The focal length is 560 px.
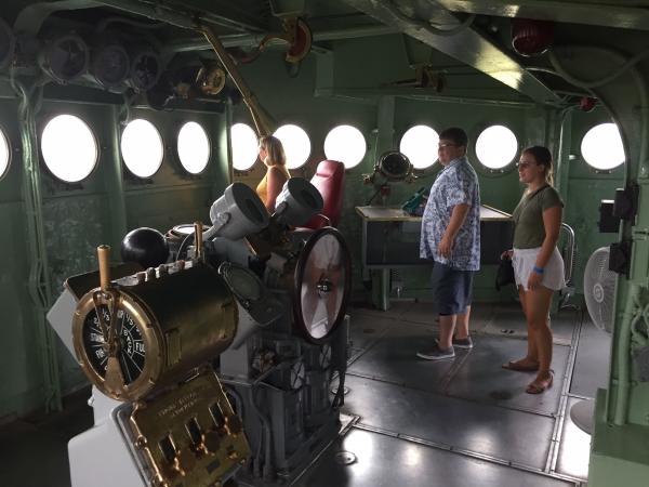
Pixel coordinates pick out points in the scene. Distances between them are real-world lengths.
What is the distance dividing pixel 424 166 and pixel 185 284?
429 cm

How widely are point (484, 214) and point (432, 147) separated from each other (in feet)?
3.26

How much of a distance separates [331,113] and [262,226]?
11.6ft

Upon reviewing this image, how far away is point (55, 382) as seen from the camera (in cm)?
336

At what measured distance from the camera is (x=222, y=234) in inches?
85.0

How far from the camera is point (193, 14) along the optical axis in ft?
8.75

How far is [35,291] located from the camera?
3.25 metres

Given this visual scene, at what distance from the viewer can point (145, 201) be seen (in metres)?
4.13

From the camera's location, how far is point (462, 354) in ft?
13.7

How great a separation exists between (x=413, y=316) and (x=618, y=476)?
3468 mm

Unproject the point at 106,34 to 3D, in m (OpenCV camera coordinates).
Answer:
(-1.25, -1.20, 3.18)

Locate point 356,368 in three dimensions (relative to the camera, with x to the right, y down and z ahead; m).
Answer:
(0.23, 0.89, 3.95)

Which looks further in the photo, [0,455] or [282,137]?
[282,137]

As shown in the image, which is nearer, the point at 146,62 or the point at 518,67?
the point at 518,67

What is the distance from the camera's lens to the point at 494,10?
142 centimetres

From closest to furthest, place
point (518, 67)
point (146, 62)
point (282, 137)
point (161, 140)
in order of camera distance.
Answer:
point (518, 67), point (146, 62), point (161, 140), point (282, 137)

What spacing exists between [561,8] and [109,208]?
3.21 m

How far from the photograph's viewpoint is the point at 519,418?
3.21m

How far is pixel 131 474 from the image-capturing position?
4.85 ft

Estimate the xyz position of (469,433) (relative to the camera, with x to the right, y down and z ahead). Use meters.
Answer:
(0.80, 1.04, 3.06)

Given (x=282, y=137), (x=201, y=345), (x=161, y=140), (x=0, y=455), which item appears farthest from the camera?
(x=282, y=137)

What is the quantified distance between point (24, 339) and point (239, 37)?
218 centimetres

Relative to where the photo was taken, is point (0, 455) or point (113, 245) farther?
point (113, 245)
